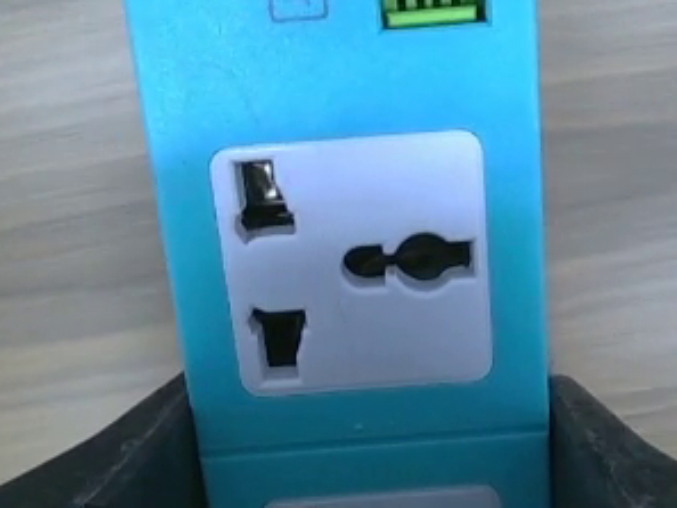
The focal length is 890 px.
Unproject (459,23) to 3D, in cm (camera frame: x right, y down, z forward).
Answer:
(1.4, -2.7, 10.4)

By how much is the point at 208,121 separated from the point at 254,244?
16 mm

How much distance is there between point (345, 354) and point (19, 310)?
0.065 m

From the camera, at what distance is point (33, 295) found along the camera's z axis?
0.151 meters

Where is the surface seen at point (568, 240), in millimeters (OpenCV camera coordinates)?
(38, -2, 143)

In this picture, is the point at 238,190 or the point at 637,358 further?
the point at 637,358

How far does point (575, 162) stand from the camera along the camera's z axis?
0.458 feet

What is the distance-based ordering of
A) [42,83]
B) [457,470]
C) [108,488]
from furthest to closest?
[42,83] > [457,470] > [108,488]

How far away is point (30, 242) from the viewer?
14.9 cm

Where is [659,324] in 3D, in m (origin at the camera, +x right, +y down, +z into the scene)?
(0.054, 0.012, 0.146)

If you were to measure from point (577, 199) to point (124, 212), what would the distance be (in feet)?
0.239

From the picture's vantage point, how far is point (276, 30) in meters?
0.106

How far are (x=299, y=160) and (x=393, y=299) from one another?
0.069 feet

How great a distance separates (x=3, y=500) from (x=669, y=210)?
0.105m

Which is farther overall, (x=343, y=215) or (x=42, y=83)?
(x=42, y=83)

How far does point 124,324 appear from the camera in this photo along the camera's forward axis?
15.2 cm

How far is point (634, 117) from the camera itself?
137mm

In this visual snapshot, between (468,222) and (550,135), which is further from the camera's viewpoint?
(550,135)

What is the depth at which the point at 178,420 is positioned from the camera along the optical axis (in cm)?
12.0

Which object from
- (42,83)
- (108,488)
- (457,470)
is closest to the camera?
(108,488)

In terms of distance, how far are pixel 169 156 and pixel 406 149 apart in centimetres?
2.9

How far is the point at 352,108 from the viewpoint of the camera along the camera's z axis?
108 millimetres

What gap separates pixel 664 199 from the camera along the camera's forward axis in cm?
14.0
